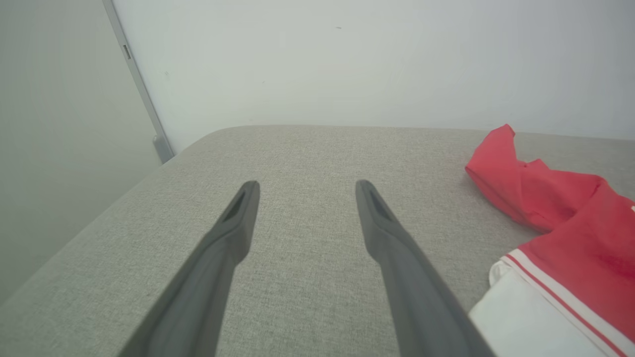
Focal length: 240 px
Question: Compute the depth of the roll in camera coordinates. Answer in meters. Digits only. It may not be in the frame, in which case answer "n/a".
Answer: n/a

Question: How far into the scene is the spot at pixel (334, 150), counting from the camera in meters? Digits only.
Answer: 0.384

Question: Does the spot at pixel (518, 171) or the grey wall strip sit farther from the camera? It may not be in the frame, in which case answer "n/a".
Answer: grey wall strip

Question: Please give distance of the spot at pixel (110, 288) from the spot at pixel (476, 39). Answer in meters. Digits only.
Answer: 0.719

